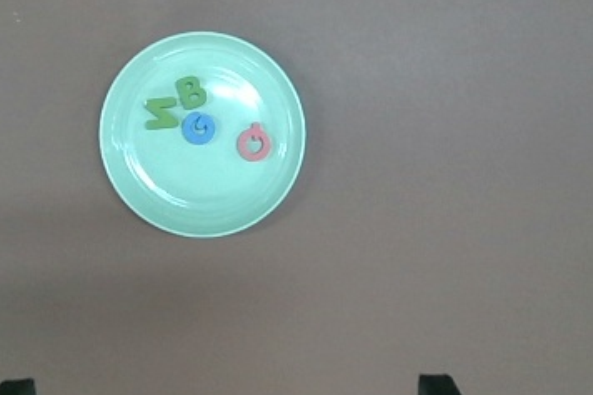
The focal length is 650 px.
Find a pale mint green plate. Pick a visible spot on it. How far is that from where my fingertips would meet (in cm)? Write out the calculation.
Where the fingertips would meet: pixel (228, 387), depth ≈ 16.4 cm
Pale mint green plate: pixel (150, 187), depth ≈ 63.7 cm
Forward = object depth - fingertip depth = 63.7 - 16.4 = 47.3 cm
Right of the fingertips ≈ -10.7 cm
Down from the fingertips ≈ -2.5 cm
Straight-line distance = √(forward² + right² + down²) = √(47.3² + (-10.7)² + (-2.5)²) = 48.6 cm
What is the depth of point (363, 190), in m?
0.652
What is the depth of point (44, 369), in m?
0.654
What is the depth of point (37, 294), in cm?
65.0
